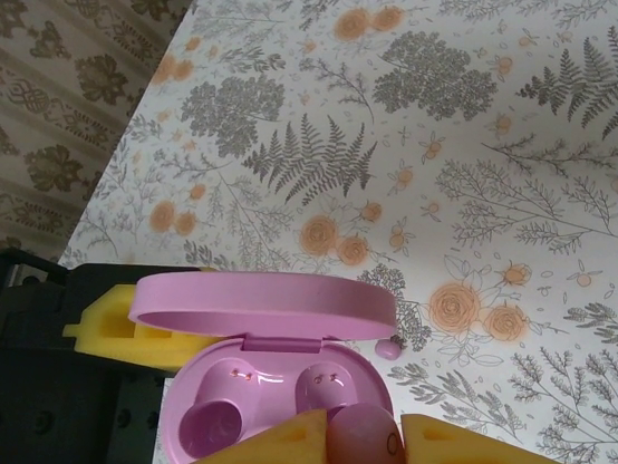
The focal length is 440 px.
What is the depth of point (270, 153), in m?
0.469
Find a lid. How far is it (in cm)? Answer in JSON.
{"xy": [276, 306], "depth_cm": 8.1}
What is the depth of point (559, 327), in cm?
31.8
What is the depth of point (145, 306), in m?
0.087
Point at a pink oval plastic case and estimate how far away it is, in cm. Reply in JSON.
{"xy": [279, 367], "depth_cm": 11.3}
